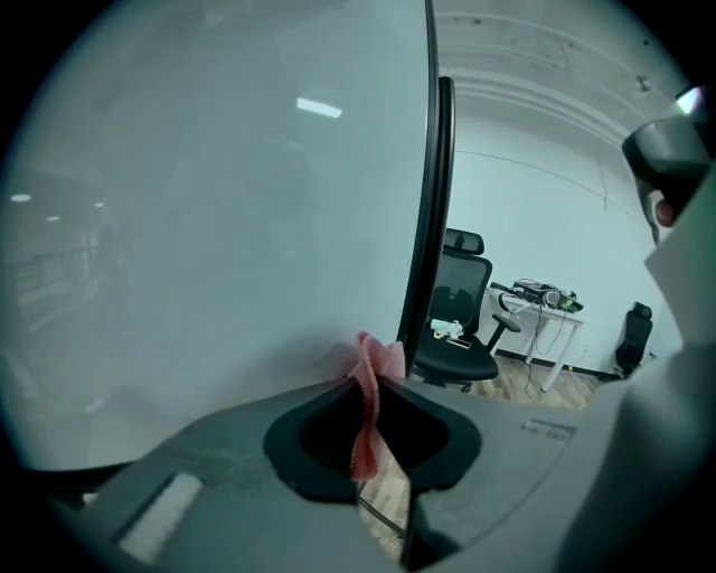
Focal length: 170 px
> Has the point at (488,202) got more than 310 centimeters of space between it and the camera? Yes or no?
No.
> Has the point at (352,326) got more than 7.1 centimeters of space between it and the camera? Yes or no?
Yes.
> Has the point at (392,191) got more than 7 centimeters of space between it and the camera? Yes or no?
Yes.
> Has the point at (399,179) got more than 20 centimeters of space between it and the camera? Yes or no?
No.
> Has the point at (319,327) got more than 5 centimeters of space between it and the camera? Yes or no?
Yes.
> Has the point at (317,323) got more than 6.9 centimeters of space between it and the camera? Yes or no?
Yes.
